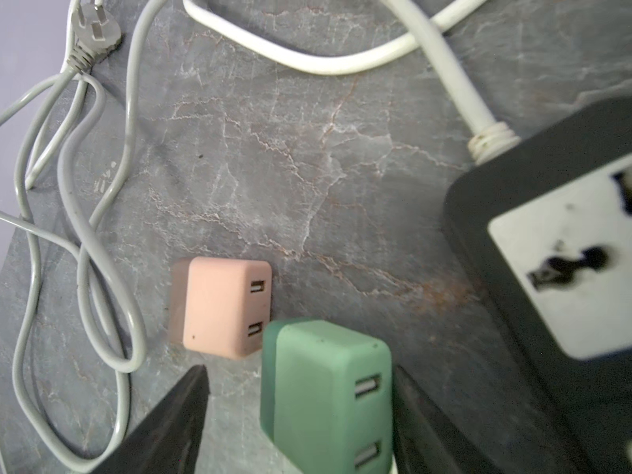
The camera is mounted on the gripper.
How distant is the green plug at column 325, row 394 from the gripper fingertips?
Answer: Around 2.1 cm to the green plug at column 325, row 394.
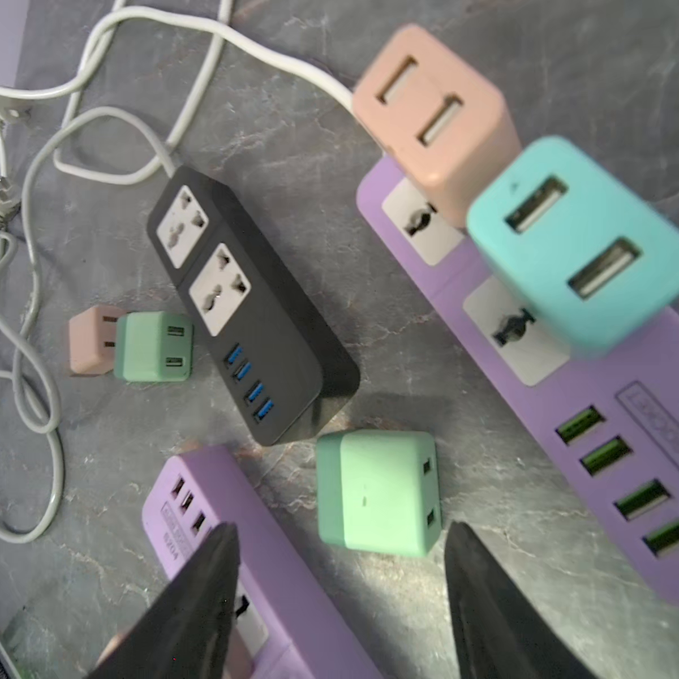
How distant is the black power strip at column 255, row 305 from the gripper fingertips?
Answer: Around 11.4 cm to the black power strip at column 255, row 305.
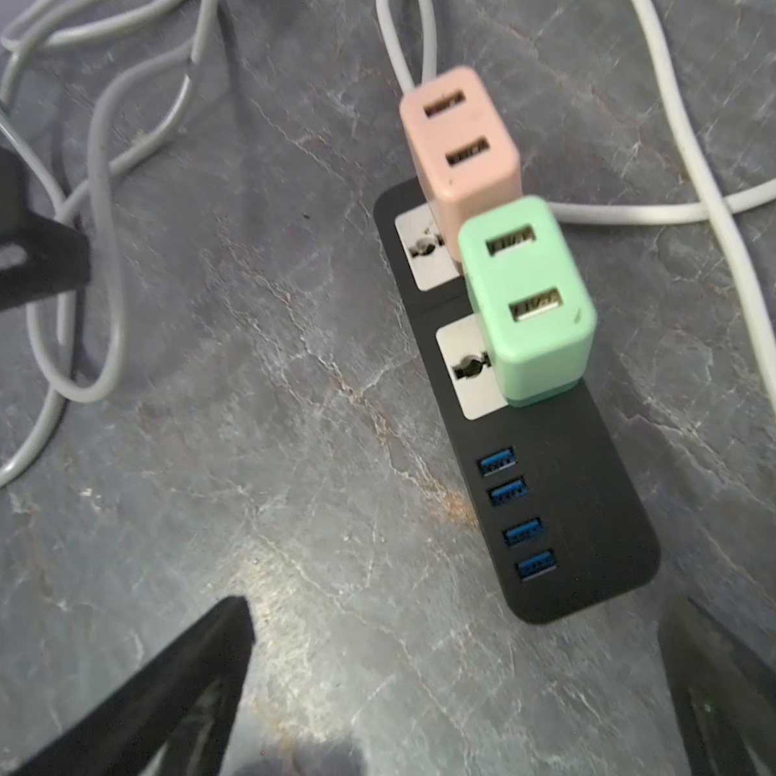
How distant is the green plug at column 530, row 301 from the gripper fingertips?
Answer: Around 7.2 cm to the green plug at column 530, row 301.
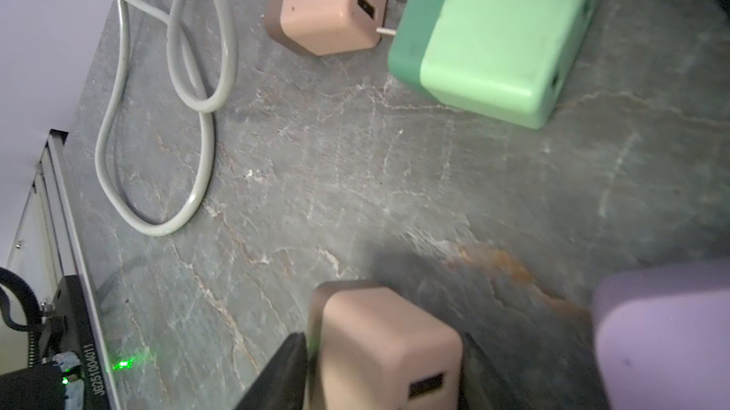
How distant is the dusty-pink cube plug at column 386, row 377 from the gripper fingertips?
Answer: Around 2.7 cm to the dusty-pink cube plug at column 386, row 377.
